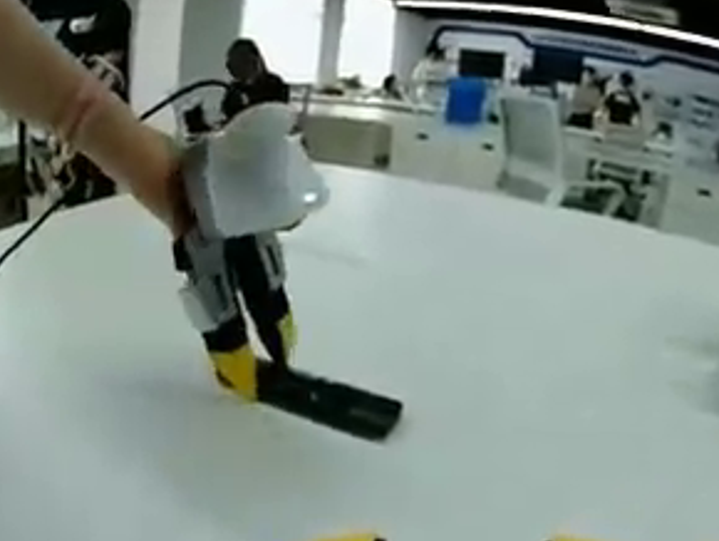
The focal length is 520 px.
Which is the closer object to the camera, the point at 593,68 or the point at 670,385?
the point at 670,385

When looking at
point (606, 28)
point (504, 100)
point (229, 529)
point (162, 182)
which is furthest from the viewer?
point (606, 28)

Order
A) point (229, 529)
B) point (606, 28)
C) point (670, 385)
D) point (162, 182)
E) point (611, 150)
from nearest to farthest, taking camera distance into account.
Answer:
point (229, 529) → point (162, 182) → point (670, 385) → point (611, 150) → point (606, 28)

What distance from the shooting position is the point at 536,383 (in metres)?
0.42

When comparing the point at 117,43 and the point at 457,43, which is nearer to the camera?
the point at 117,43

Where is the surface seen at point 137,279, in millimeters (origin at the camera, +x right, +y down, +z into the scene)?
(-267, 8, 589)

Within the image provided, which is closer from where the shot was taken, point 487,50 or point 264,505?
point 264,505

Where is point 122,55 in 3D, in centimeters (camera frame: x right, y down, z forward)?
(-120.5, -104.2, 225.1)

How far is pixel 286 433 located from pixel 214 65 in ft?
13.27

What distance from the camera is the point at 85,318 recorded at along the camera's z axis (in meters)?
0.49

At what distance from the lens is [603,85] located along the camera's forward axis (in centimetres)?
404.7

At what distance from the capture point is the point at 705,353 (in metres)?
0.47

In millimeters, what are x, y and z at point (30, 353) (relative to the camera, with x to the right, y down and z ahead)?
(-311, 72, 417)

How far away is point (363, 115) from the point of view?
3243 mm

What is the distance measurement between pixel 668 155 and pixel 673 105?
1.85 metres

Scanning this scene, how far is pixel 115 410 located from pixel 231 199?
0.19 m

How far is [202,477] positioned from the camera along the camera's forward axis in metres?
0.30

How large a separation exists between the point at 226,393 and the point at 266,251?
11.3cm

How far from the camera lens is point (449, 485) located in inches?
12.04

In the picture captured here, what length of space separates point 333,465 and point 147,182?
21.6cm

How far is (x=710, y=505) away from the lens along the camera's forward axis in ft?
0.88

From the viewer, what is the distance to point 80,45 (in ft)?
6.65

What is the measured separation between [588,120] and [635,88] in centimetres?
59.1
